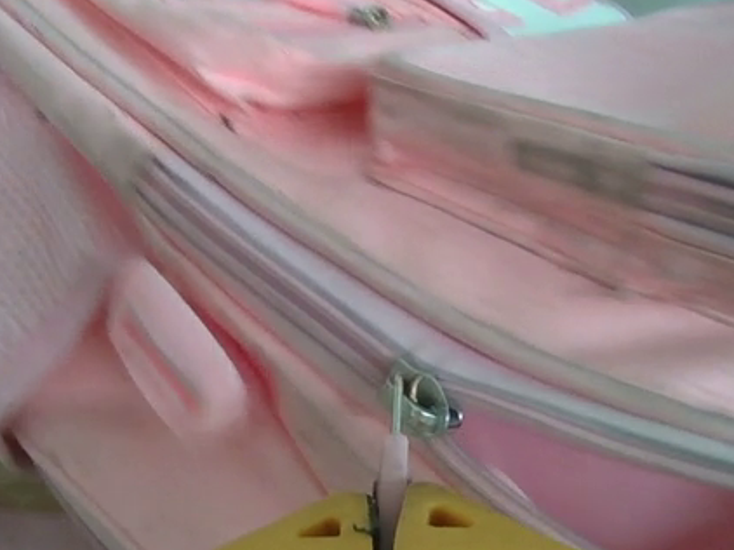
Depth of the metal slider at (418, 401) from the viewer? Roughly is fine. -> 105 millimetres
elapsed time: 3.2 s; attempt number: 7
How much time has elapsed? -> 3.2 s
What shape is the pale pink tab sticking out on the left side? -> a long rounded loop
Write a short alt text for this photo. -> A yellow gripper holds the zipper pull of a pink bag.
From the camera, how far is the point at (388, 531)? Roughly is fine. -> 78 millimetres
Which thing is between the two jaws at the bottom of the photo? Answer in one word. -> Tab
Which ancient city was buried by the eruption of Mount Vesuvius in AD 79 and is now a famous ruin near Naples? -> Pompeii
